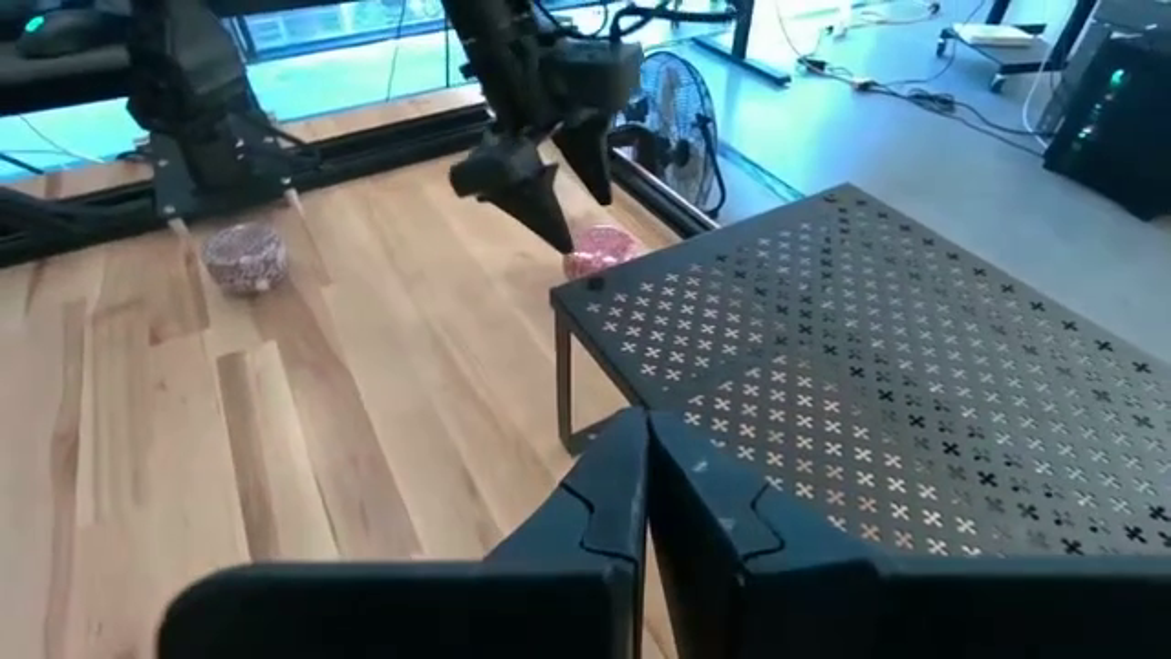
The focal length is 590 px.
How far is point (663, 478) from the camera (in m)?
0.084
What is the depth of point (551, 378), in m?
0.442
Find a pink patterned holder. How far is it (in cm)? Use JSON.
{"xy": [246, 255], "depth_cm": 49.0}
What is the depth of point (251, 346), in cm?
46.5
